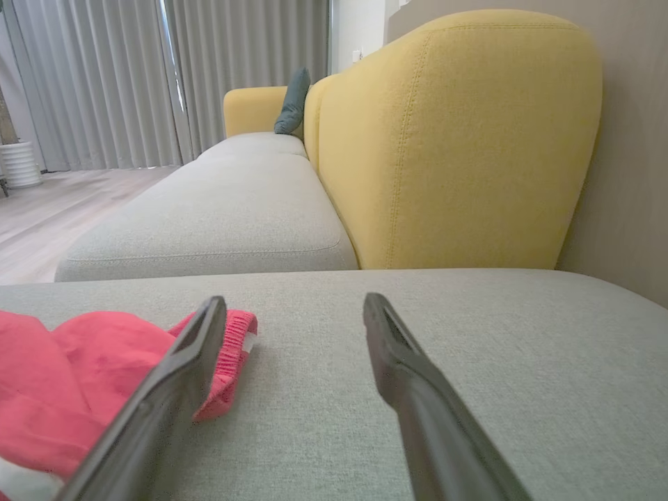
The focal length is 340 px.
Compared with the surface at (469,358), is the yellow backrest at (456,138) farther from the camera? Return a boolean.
true
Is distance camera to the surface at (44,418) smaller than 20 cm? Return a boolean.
true
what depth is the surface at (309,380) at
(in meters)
0.238 m
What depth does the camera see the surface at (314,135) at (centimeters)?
165.9 cm
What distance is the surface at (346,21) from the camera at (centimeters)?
259.1 cm
